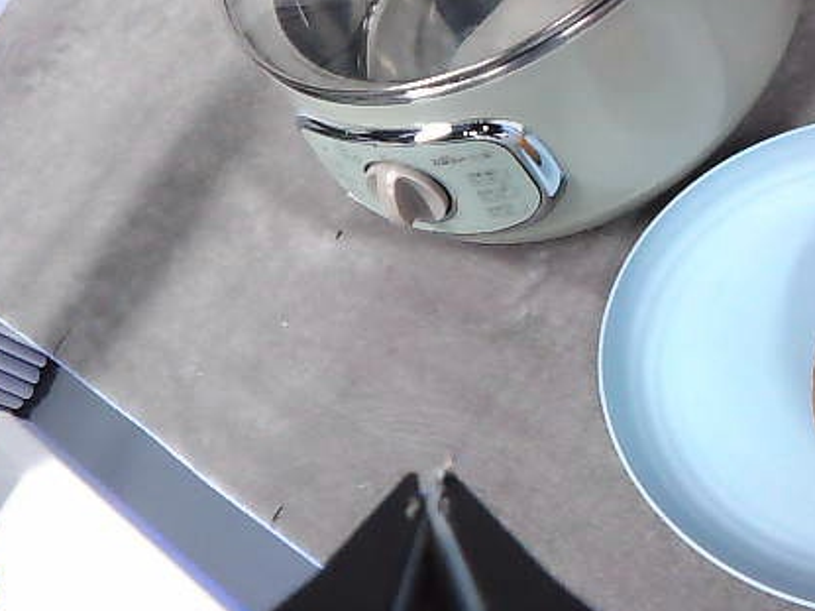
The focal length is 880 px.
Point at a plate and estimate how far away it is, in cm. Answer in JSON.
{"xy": [709, 388], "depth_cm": 37.6}
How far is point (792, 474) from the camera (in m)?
0.348
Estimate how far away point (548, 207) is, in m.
0.388
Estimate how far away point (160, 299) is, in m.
0.557
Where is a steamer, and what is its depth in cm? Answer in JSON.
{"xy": [651, 71], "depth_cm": 34.2}
